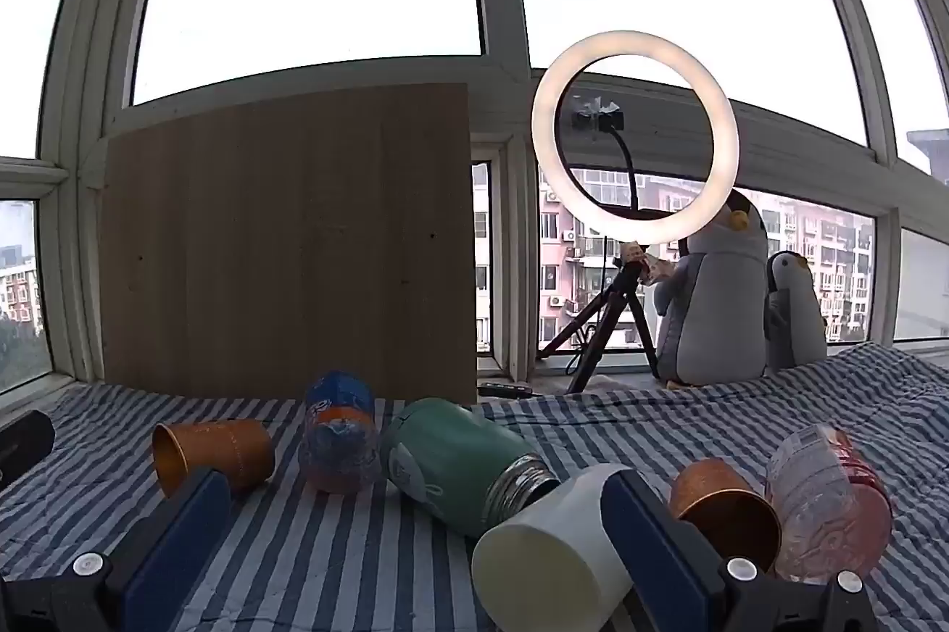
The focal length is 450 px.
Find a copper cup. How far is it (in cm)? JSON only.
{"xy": [235, 448], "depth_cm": 31.3}
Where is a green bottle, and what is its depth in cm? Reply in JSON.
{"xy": [473, 474], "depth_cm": 25.7}
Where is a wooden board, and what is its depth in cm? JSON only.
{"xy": [280, 242], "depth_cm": 53.6}
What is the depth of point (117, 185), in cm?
54.2
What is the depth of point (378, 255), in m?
0.531
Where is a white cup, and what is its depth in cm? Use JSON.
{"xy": [549, 575], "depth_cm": 17.0}
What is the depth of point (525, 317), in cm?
59.7
